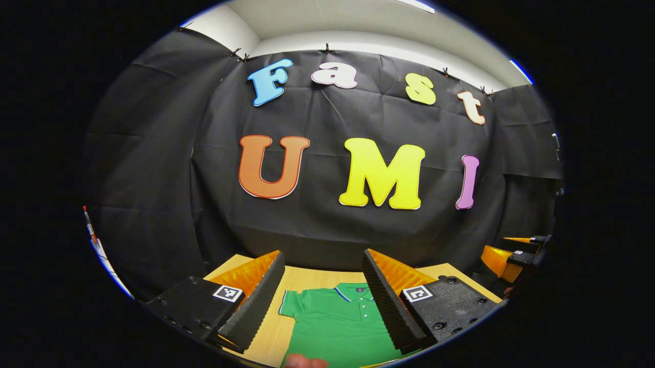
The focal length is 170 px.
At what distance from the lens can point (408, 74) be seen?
597 millimetres

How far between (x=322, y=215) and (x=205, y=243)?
603mm

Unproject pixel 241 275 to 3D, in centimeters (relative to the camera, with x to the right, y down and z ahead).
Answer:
(-6.2, 7.3, 9.0)

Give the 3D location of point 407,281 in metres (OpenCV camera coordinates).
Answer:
(0.055, 0.073, 0.084)

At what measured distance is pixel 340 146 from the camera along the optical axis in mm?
620

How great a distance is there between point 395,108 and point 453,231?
0.70 metres

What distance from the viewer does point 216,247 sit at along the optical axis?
2.001 ft

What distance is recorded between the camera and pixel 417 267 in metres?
0.60

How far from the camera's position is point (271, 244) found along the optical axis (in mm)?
614

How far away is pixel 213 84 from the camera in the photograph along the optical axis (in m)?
0.54

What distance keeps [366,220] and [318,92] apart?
0.66 meters

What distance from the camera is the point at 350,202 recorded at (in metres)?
0.60

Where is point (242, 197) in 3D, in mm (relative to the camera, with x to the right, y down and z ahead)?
(-349, 47, 617)

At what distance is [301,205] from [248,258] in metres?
0.38

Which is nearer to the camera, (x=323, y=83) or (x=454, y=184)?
(x=454, y=184)

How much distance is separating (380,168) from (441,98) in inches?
23.69

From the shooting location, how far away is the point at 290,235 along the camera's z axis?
1.993ft

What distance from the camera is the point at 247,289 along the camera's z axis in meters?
0.07

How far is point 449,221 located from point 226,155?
3.407ft
